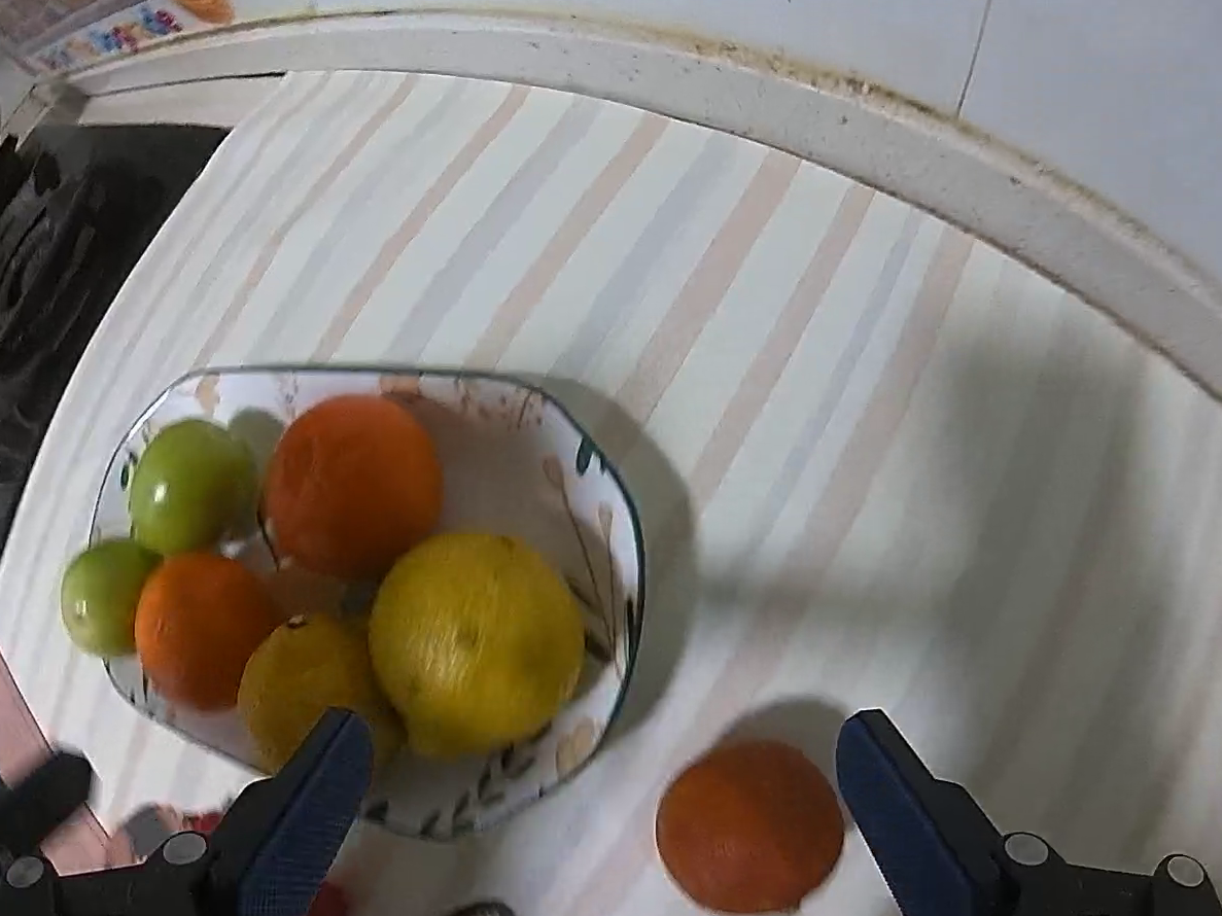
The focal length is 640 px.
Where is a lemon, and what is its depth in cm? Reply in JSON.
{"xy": [478, 630], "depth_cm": 16.0}
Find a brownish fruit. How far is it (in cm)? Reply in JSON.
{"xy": [752, 824], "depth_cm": 15.5}
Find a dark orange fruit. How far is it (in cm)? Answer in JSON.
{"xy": [203, 621], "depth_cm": 19.4}
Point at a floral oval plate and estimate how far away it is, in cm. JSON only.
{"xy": [523, 471], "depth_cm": 22.2}
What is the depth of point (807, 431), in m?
0.217
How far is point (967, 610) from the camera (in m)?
0.195
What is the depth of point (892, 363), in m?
0.214
